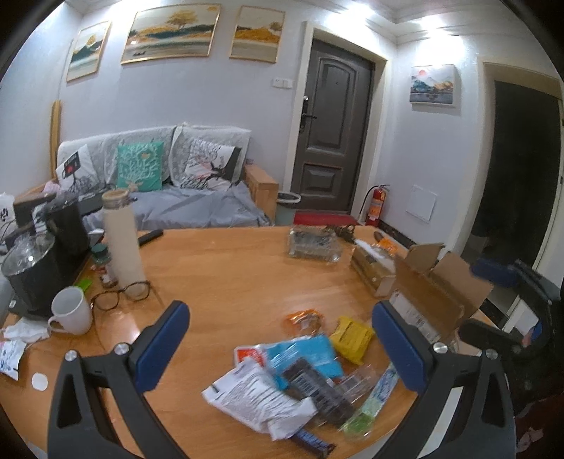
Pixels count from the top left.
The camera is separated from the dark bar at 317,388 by 0.225m.
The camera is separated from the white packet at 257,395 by 0.210m.
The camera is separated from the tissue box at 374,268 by 0.483m.
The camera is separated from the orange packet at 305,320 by 0.371m.
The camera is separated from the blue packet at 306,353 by 0.266m.
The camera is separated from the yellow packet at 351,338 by 0.336m.
